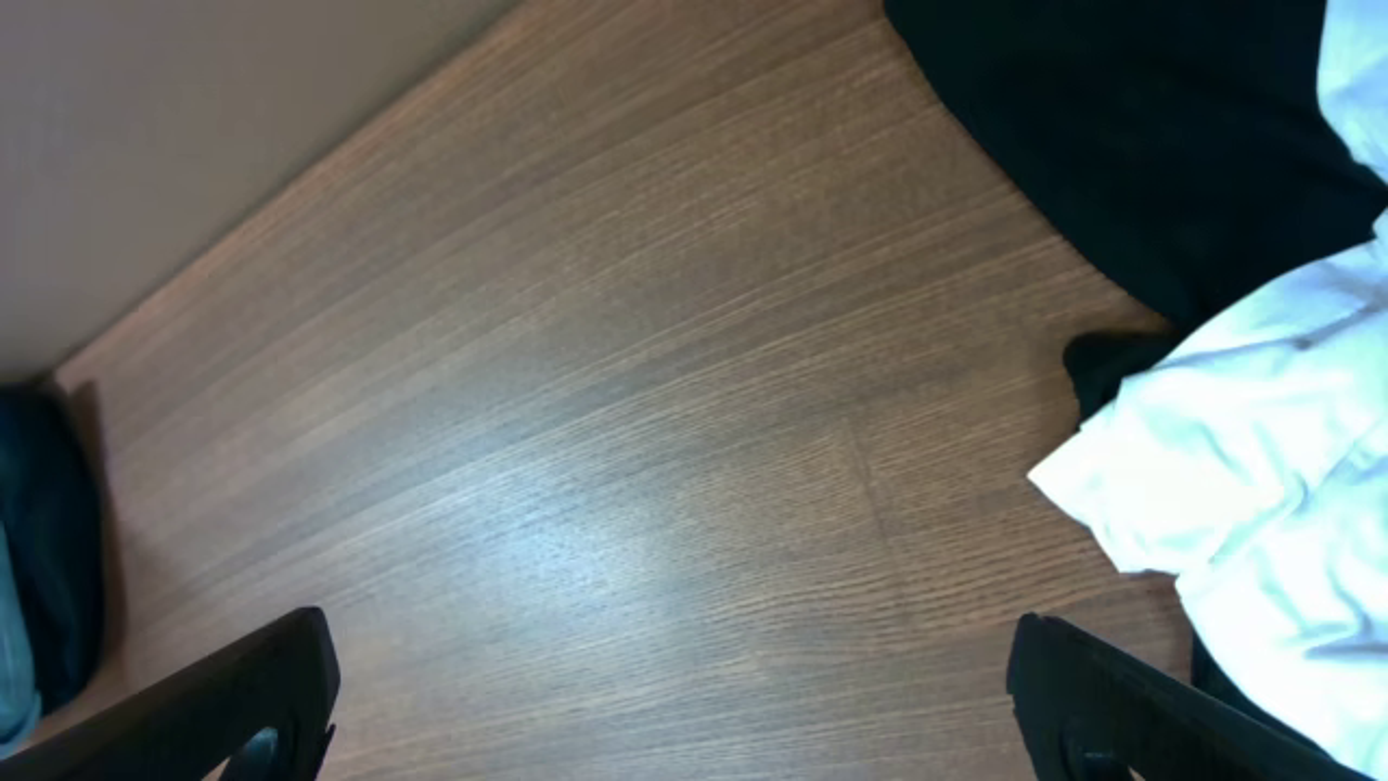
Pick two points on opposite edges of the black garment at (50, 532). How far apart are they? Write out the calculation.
Actual size ~ 24.3 cm
Endpoints: (47, 396), (56, 706)
Size in the image = sqrt((56 - 47)**2 + (706 - 396)**2) = 310 px
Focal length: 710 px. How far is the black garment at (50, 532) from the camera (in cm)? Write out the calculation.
Depth = focal length * actual size / size in the image = 710 * 24.3 / 310 = 55.7 cm
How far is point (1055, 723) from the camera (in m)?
0.09
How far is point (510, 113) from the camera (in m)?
0.40
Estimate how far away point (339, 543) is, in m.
0.45
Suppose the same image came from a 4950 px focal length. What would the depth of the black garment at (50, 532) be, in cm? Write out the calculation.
Depth = focal length * actual size / size in the image = 4950 * 24.3 / 310 = 388.0 cm
